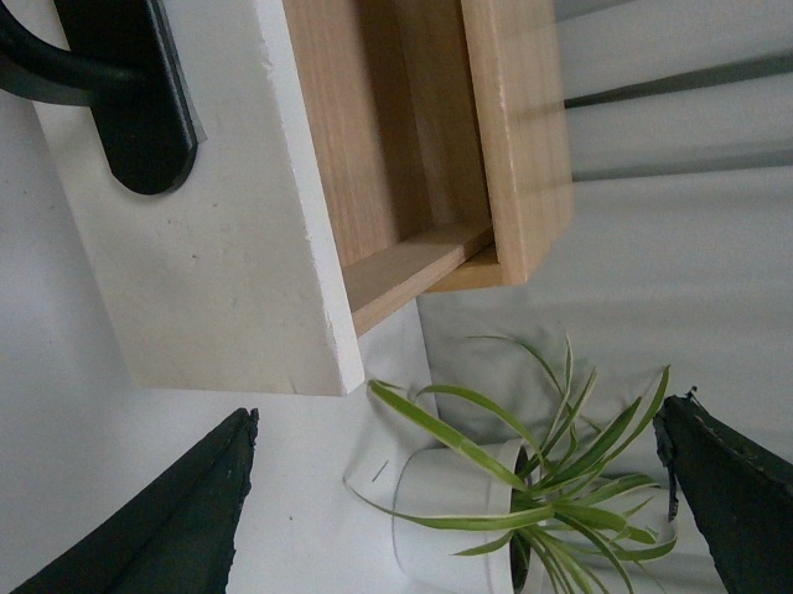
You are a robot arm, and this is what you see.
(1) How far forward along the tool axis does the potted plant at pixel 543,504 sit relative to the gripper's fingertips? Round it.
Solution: 23 cm
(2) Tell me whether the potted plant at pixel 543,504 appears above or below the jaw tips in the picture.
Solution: Below
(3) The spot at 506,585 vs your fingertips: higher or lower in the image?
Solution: Lower
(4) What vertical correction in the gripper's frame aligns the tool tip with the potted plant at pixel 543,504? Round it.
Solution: Down 33 cm
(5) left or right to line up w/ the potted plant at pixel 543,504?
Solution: Right
